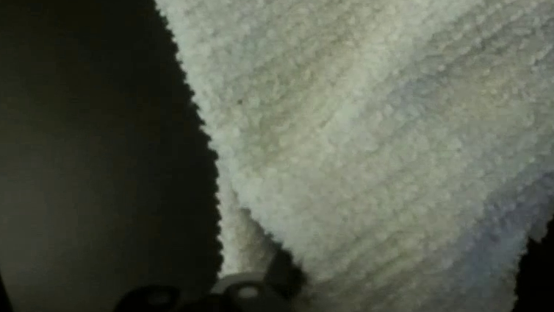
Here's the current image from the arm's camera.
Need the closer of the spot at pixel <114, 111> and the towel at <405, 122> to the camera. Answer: the towel at <405, 122>
